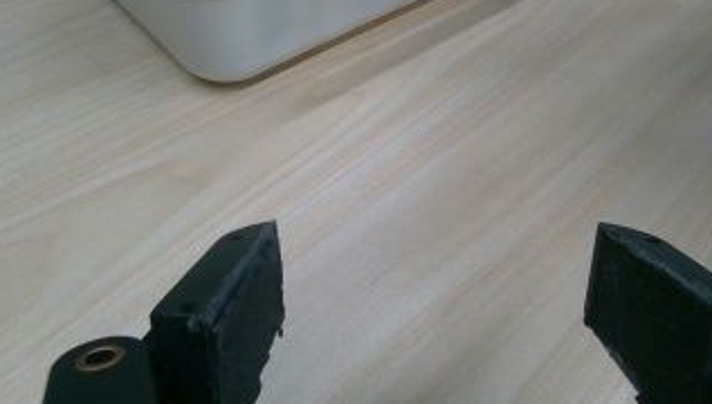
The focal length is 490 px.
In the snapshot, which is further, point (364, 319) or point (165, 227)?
point (165, 227)

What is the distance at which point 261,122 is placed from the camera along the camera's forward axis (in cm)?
21.3

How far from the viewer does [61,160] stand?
0.649 ft

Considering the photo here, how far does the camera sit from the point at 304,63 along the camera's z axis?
0.236 meters

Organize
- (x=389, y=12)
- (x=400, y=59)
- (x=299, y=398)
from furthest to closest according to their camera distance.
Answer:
(x=389, y=12) > (x=400, y=59) > (x=299, y=398)

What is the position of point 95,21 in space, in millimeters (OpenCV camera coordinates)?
(-127, -88, 251)

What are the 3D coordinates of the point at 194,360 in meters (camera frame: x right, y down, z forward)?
(-0.022, 0.022, 0.068)

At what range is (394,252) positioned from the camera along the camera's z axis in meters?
0.175

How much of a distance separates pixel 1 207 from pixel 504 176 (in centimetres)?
18.9

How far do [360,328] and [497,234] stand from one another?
64 millimetres

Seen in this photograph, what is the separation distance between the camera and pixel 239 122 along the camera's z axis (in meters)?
0.212

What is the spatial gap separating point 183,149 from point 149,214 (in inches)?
1.28

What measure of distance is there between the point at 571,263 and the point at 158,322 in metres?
0.149

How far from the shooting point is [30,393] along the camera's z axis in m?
0.144

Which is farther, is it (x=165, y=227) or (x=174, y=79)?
(x=174, y=79)

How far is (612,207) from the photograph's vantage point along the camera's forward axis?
189 mm

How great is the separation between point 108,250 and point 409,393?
113 mm

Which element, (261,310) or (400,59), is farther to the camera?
(400,59)

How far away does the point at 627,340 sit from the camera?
0.084 m

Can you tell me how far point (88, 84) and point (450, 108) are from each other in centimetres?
16.0

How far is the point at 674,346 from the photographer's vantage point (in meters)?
0.071

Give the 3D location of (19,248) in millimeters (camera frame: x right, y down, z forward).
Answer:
(-114, 16, 174)

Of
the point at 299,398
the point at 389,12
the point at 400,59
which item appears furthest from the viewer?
the point at 389,12
